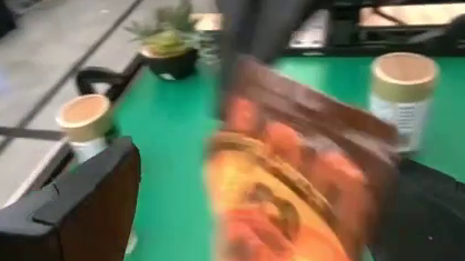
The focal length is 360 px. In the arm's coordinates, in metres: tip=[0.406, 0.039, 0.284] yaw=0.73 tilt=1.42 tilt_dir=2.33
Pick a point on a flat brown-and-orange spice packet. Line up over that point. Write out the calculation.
Flat brown-and-orange spice packet: pixel (298, 189)
Where the gripper would land: (244, 192)
Error right in the image ≈ 0.016 m
Error up in the image ≈ -0.009 m
Image right, in the arm's axes = (cos(yaw), sin(yaw)) = (cos(0.73), sin(0.73)) = (0.745, 0.667)
Image up, in the arm's axes = (-sin(yaw), cos(yaw)) = (-0.667, 0.745)
Move = error right × image right + error up × image up = 0.016 × (0.745, 0.667) + (-0.009) × (-0.667, 0.745) = (0.018, 0.004) m
New position = tip + move = (0.406, 0.039) + (0.018, 0.004) = (0.424, 0.043) m
Distance to move = √(0.018² + 0.004²) = 0.018 m
Already lined up (within 0.02 m)? 0.018 < 0.02, so yes
